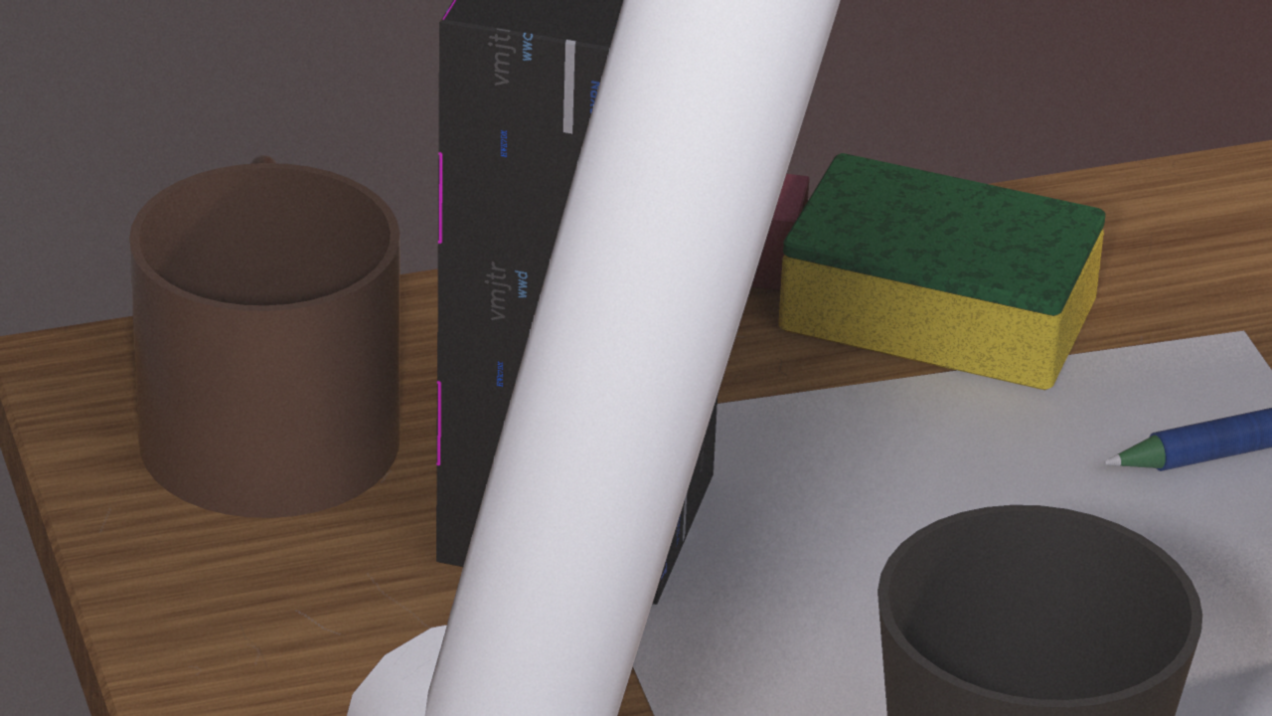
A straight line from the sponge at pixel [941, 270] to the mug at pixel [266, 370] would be 0.8 ft long.
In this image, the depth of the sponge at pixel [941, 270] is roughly 4.5 ft.
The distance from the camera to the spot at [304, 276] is 4.4 ft.
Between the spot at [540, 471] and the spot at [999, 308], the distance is 1.6 ft.
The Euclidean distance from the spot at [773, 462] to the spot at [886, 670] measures 0.7 ft.
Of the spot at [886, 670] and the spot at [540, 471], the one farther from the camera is the spot at [886, 670].
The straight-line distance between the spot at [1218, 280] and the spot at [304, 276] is 1.1 ft.
